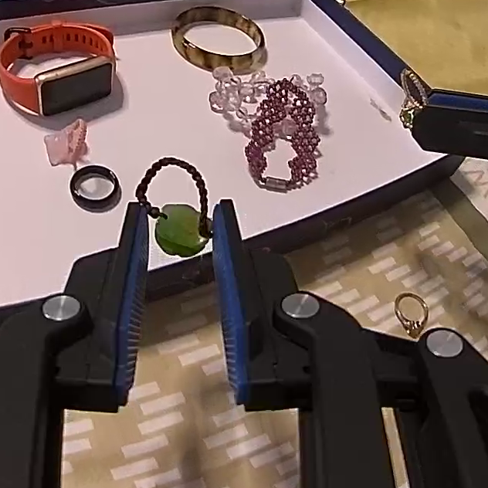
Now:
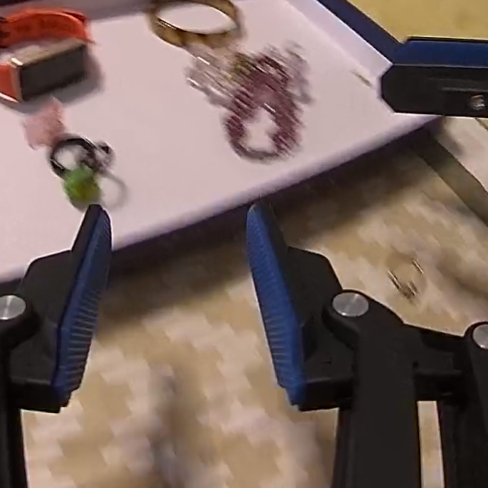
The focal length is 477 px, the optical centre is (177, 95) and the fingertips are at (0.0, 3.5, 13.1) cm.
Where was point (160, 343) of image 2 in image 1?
[173, 369]
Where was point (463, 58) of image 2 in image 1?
out of view
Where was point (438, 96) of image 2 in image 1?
[469, 139]
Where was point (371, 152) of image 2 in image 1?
[386, 187]
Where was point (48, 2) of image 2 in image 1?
[73, 15]
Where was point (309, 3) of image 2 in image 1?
[332, 30]
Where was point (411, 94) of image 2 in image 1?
[443, 135]
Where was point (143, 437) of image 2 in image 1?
[150, 458]
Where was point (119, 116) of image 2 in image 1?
[141, 137]
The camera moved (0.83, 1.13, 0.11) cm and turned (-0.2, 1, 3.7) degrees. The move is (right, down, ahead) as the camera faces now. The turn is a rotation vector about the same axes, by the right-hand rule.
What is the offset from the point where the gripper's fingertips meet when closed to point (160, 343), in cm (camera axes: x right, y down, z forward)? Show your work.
Same point in image 1: (173, 369)
Lens distortion: too large to triangulate
Estimated depth ≈ 15.5 cm
Right of the camera ≈ -0.6 cm
Down from the camera ≈ 8.9 cm
From the fingertips = (right, down, depth) − fingertips = (-0.6, 8.9, 15.5) − (0.0, 3.5, 13.1) = (-0.6, 5.4, 2.4) cm
Between the fingers? no
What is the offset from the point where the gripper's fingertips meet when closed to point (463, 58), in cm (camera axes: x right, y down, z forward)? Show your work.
Same point in image 1: out of view, so can't triangulate
Estimated depth ≈ 17.1 cm
Right of the camera ≈ 11.8 cm
Down from the camera ≈ -1.5 cm
From the fingertips = (right, down, depth) − fingertips = (11.8, -1.5, 17.1) − (0.0, 3.5, 13.1) = (11.8, -5.0, 4.0) cm
Between the fingers? no
